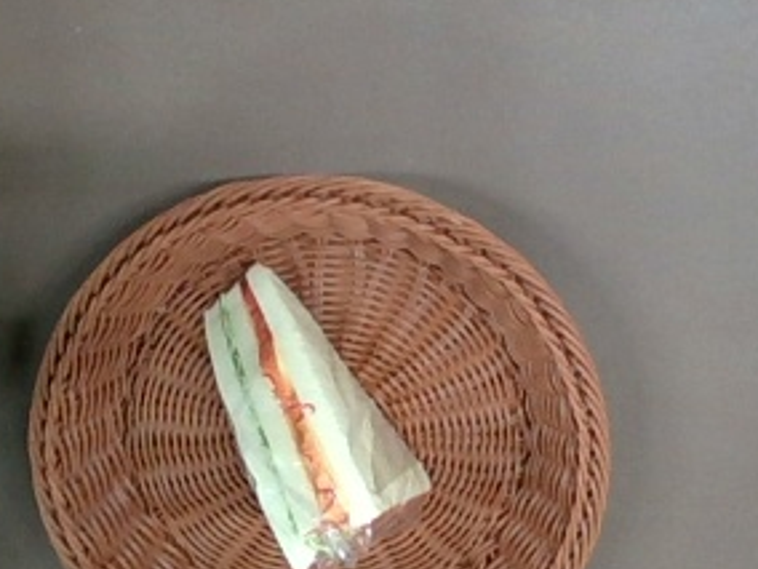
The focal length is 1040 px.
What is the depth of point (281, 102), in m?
0.537
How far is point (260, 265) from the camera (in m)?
0.521
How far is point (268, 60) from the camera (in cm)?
53.2
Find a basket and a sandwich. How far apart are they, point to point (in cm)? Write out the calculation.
Basket: at (148, 532), depth ≈ 57.3 cm
Sandwich: at (308, 420), depth ≈ 47.2 cm
Offset across the image ≈ 12.5 cm
Depth offset = 57.3 − 47.2 = 10.1 cm
Straight-line distance = √(offset across the image² + depth offset²) = √(12.5² + 10.1²) = 16.1 cm
